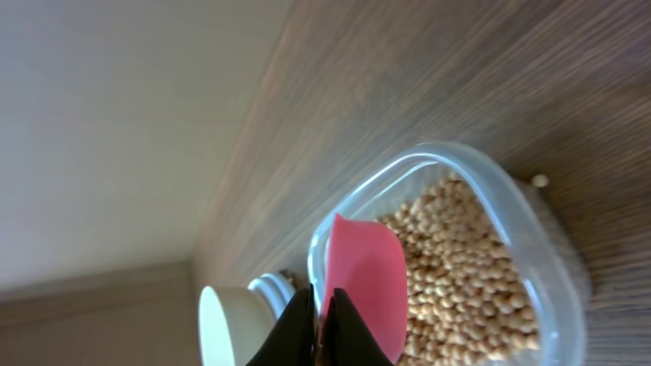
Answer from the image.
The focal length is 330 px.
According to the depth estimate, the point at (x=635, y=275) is 14.4 centimeters from the camera.
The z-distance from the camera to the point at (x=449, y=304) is 17.7 centimeters.
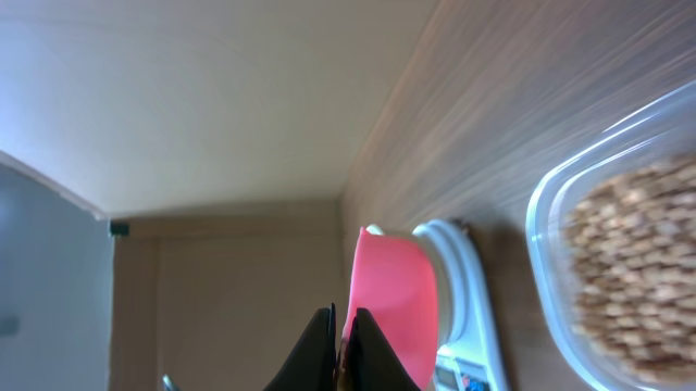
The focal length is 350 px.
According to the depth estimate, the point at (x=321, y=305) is 116.1 centimeters from the camera.
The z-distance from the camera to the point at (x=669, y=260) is 14.3 centimeters.
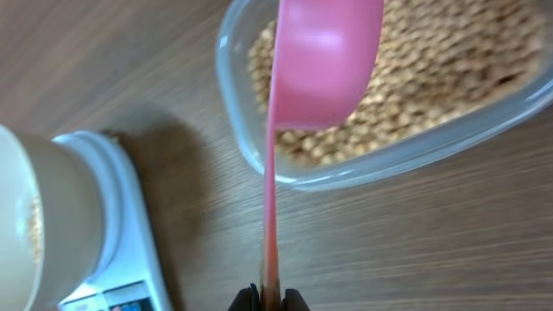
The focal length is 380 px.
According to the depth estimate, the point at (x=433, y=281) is 21.9 centimeters from the camera.
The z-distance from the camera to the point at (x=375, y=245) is 23.7 centimeters.
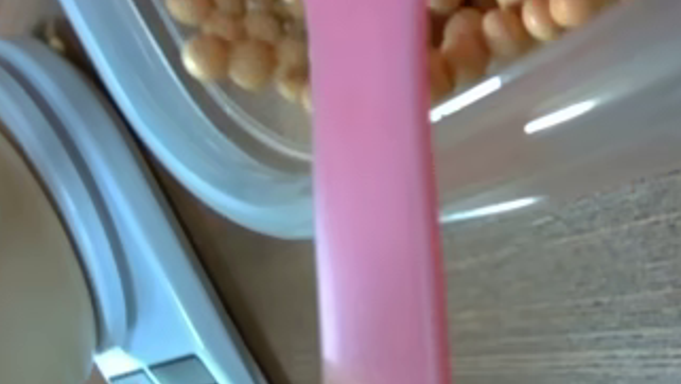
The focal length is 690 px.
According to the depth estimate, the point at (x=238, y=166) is 9.6 centimeters from the camera.
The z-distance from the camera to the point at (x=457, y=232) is 17.3 centimeters.
